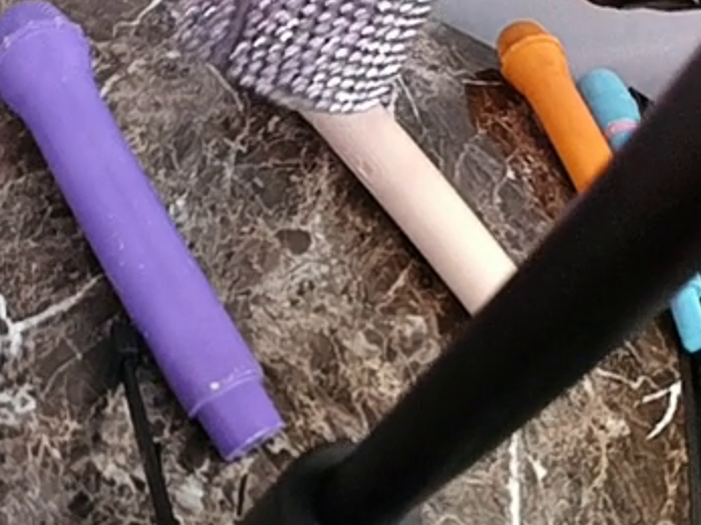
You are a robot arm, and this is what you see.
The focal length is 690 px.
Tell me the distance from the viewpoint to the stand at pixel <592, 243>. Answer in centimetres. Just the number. 4.5
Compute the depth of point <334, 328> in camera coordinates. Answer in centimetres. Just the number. 30.0
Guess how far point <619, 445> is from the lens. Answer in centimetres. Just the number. 32.5
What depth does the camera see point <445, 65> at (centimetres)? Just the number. 48.3
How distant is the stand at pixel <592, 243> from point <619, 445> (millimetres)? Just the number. 318
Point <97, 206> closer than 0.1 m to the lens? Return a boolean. False
